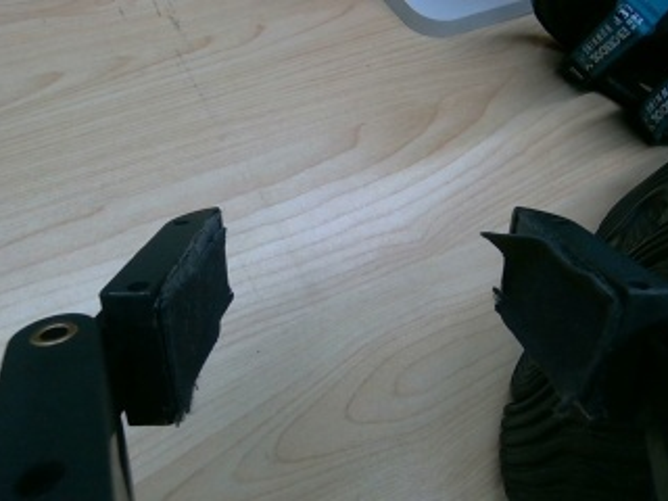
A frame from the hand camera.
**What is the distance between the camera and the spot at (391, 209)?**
221mm

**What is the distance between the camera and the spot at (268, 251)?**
204mm

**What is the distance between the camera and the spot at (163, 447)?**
161mm

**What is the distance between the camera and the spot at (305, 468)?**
162mm

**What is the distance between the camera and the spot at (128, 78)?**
247mm

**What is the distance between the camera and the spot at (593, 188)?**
241mm

